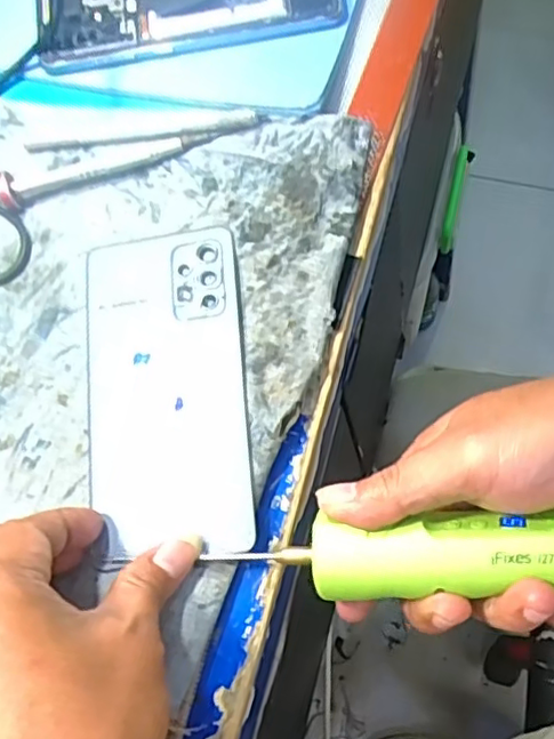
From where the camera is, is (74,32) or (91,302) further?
(74,32)

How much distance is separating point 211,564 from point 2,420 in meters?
0.122

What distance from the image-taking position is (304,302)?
325 millimetres

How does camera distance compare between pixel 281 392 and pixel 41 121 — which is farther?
pixel 41 121

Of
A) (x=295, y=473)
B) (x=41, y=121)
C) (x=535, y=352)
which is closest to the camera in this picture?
(x=295, y=473)

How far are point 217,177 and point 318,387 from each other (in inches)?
4.61

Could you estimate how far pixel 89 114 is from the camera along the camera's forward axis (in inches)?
14.94

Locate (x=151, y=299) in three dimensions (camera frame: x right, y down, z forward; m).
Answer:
(-0.057, -0.030, 0.334)

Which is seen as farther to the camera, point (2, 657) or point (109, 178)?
point (109, 178)

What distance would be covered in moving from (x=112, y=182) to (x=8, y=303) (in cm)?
7.9

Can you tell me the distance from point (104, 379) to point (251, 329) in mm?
72

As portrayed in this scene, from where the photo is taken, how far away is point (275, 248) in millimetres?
334

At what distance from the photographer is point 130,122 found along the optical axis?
373 millimetres

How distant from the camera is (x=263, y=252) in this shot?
0.334 m

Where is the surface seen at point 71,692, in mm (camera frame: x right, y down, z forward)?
(-61, 98, 200)

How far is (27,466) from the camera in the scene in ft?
1.043

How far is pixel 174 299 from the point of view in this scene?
1.093 ft

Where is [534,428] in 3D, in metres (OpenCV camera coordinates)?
(0.091, 0.021, 0.227)

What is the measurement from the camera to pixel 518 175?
125.9 cm

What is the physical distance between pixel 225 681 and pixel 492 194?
1176mm

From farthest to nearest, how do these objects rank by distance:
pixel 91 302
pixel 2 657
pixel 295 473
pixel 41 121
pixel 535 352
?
pixel 535 352, pixel 41 121, pixel 91 302, pixel 295 473, pixel 2 657

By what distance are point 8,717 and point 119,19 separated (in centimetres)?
34.1

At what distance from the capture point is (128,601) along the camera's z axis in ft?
0.822
